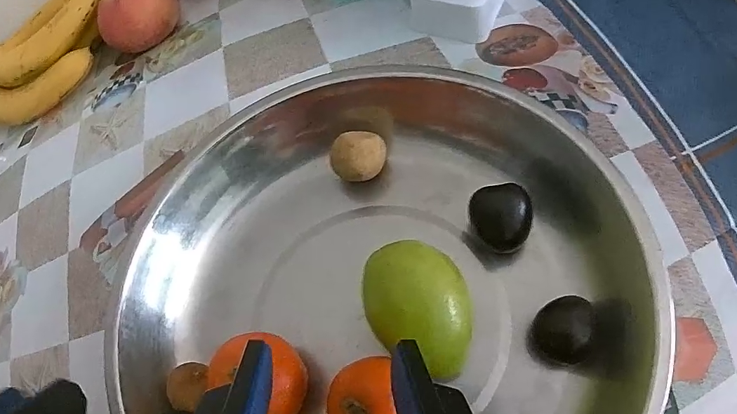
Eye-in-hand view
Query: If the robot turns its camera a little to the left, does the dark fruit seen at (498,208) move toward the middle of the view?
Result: no
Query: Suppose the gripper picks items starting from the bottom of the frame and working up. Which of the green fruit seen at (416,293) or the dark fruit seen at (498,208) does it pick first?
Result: the green fruit
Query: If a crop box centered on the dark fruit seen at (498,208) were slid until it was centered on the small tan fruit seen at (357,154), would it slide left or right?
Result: left
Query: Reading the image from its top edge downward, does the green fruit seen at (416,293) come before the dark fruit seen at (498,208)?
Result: no
